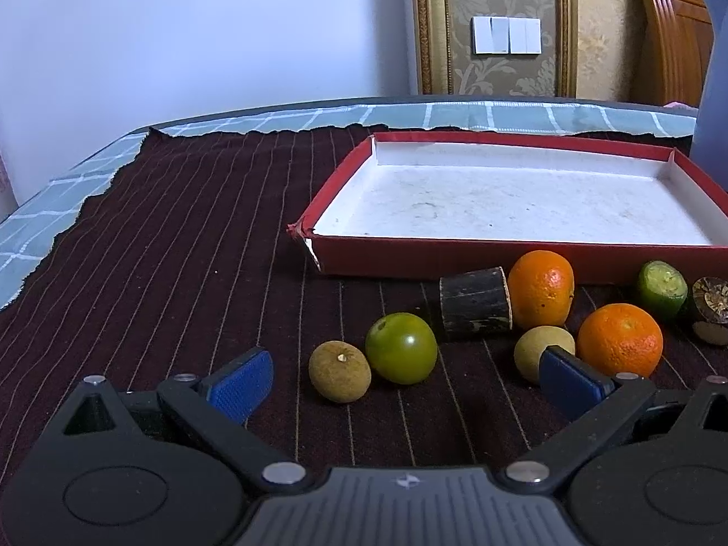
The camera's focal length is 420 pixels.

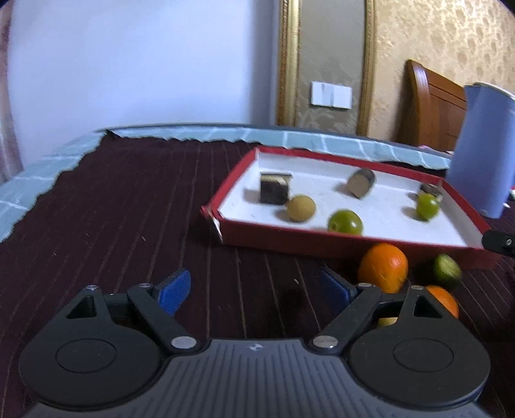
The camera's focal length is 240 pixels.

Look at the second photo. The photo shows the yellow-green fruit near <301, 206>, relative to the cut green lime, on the left.
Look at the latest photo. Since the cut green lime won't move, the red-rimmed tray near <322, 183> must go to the right in the image to meet it.
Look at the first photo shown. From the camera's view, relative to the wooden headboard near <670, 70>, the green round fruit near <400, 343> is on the left.
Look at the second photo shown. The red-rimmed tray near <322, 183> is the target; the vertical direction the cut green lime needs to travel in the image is up.
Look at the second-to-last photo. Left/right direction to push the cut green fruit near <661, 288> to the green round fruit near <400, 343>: left.
